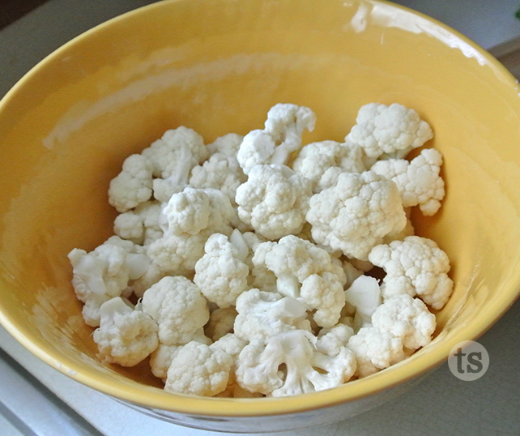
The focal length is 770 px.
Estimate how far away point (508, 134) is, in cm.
36.9
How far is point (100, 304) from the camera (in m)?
0.384
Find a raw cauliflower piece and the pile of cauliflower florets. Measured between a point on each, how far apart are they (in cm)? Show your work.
Raw cauliflower piece: at (295, 365), depth: about 35.5 cm
Pile of cauliflower florets: at (270, 255), depth: about 37.9 cm
Offset across the image: about 5.1 cm
Depth offset = 37.9 - 35.5 = 2.4 cm
Total distance = sqrt(offset across the image^2 + depth offset^2) = sqrt(5.1^2 + 2.4^2) = 5.6 cm
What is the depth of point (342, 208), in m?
0.388
